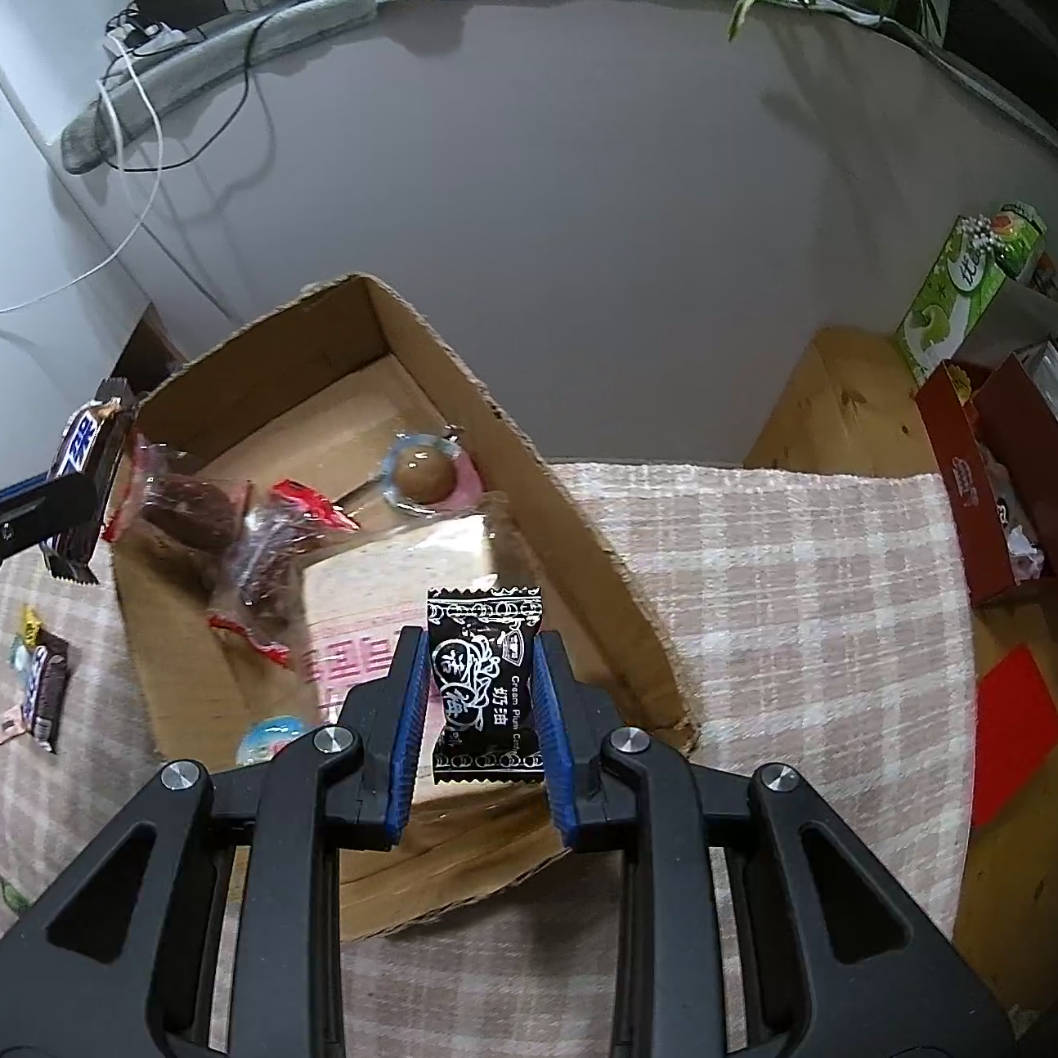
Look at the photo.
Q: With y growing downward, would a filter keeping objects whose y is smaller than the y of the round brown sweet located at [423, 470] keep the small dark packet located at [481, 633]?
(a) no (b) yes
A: (a)
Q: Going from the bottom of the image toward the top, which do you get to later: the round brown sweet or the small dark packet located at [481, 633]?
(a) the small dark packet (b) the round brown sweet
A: (b)
